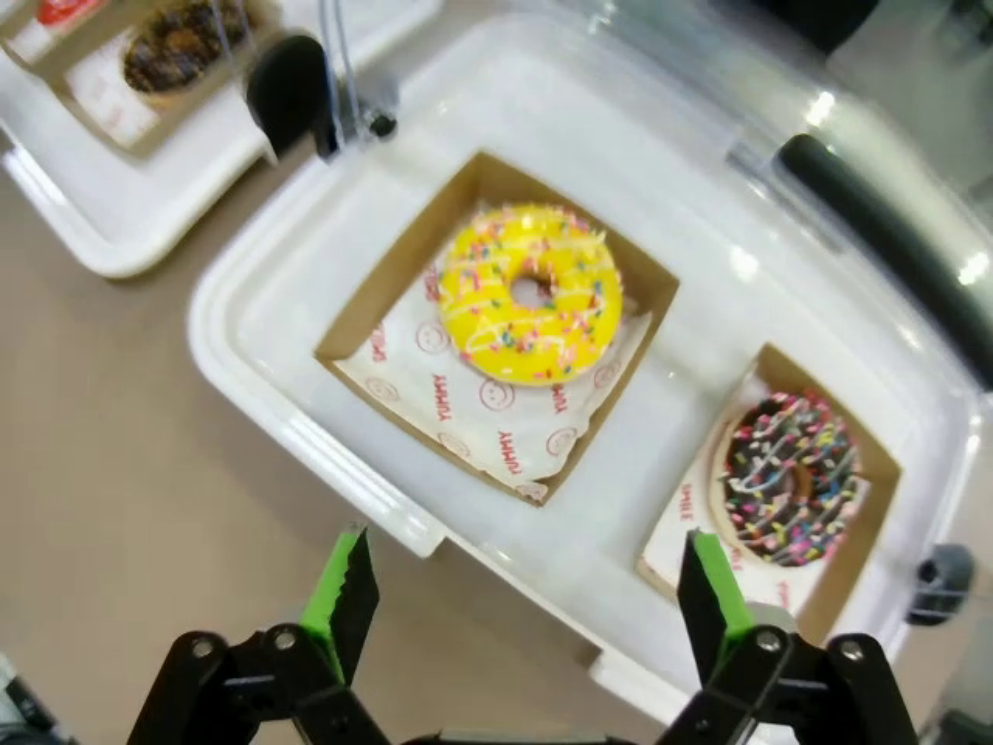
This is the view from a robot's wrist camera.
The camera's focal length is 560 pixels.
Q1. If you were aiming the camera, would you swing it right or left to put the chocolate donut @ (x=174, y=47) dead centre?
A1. left

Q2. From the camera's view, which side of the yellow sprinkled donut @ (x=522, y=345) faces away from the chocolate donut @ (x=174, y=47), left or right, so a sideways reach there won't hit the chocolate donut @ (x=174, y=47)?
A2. right

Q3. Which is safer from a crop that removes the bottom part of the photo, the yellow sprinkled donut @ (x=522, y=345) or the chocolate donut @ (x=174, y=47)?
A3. the chocolate donut

